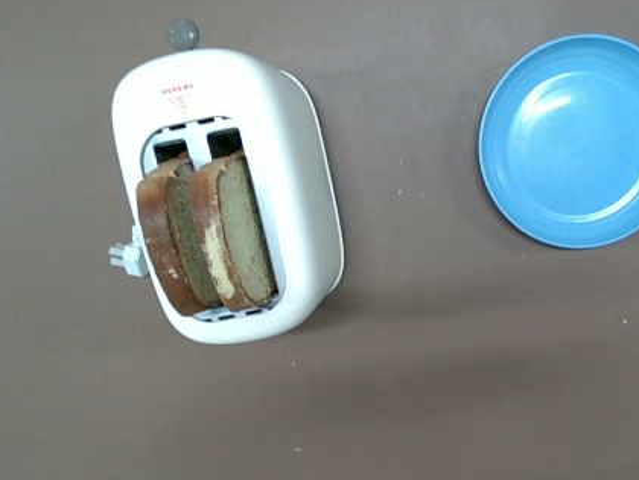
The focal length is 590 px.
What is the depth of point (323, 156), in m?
0.56
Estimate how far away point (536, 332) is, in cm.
61.9
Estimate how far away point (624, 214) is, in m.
0.58
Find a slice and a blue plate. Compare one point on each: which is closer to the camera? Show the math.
Slice: pixel (172, 240), depth ≈ 38.3 cm
Blue plate: pixel (584, 122), depth ≈ 56.7 cm
Compare the depths: 38.3 < 56.7
Answer: slice
